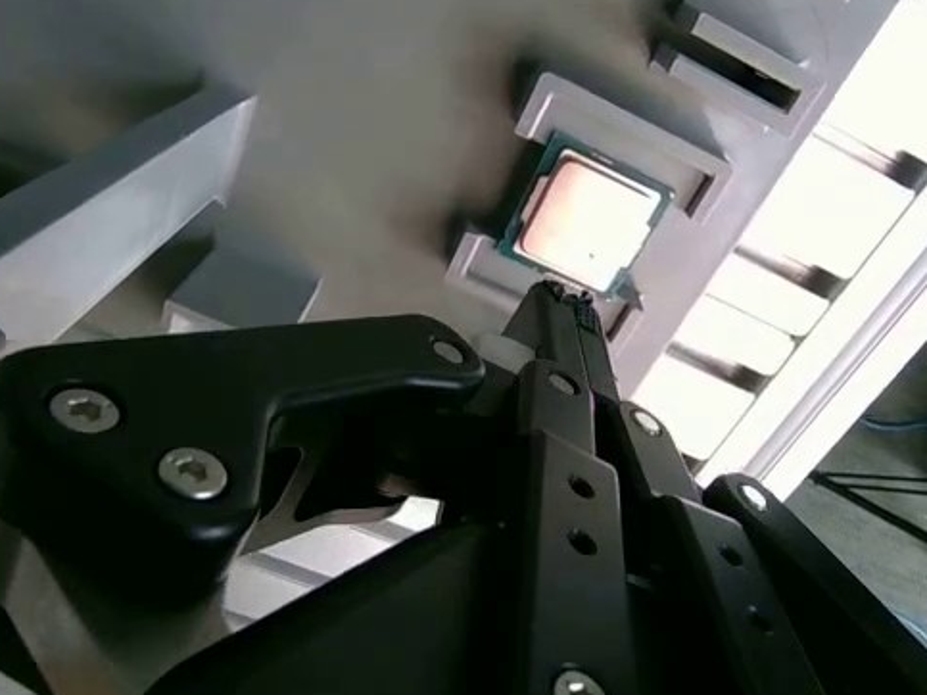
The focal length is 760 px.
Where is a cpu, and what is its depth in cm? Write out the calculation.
Pixel: (590, 219)
Edge pixels: (525, 189), (641, 249)
Size in the image = sqrt((641 - 525)**2 + (249 - 189)**2) = 131 px
Real size ~ 3.6 cm
Depth = focal length * real size / size in the image = 760 * 3.6 / 131 = 20.9 cm
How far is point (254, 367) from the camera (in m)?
0.092
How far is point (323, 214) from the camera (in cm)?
22.5
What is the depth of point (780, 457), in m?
0.274
